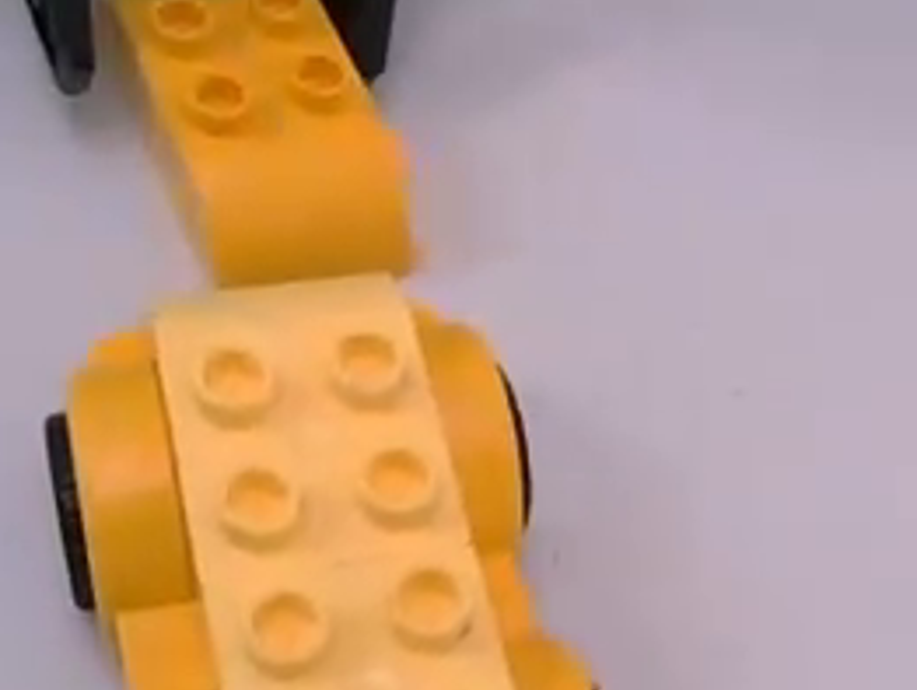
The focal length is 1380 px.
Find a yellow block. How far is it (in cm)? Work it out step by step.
Location: (274, 145)
Edges: (163, 161), (370, 98)
Apparent size = sqrt((370 - 163)**2 + (161 - 98)**2) = 216 px
Actual size ~ 3.3 cm
Depth = focal length * actual size / apparent size = 1380 * 3.3 / 216 = 21.1 cm
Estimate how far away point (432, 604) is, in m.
0.155
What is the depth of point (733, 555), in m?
0.212
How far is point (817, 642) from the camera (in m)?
0.209
